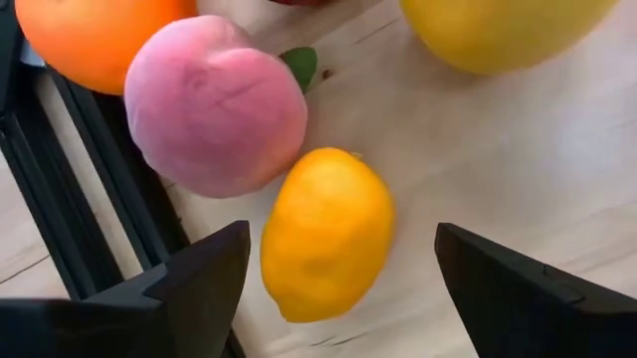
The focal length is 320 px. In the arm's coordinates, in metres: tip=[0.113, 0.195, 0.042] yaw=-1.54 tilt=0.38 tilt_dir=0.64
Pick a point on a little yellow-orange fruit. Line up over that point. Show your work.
Little yellow-orange fruit: pixel (326, 231)
Going straight down, the gripper lands at: (357, 227)
Error right in the image: about -0.012 m
Error up in the image: about -0.002 m
Image right, in the arm's axes = (cos(yaw), sin(yaw)) = (cos(-1.54), sin(-1.54)) = (0.031, -1.000)
Image up, in the arm's axes = (-sin(yaw), cos(yaw)) = (1.000, 0.031)
Move = error right * image right + error up * image up = -0.012 * (0.031, -1.000) + (-0.002) * (1.000, 0.031) = (-0.002, 0.012) m
Target = tip + move = (0.113, 0.195) + (-0.002, 0.012) = (0.111, 0.207) m
Distance to move = sqrt((-0.002)^2 + 0.012^2) = 0.012 m
Lined up before the move (within 0.02 m)? 0.012 < 0.02, so yes
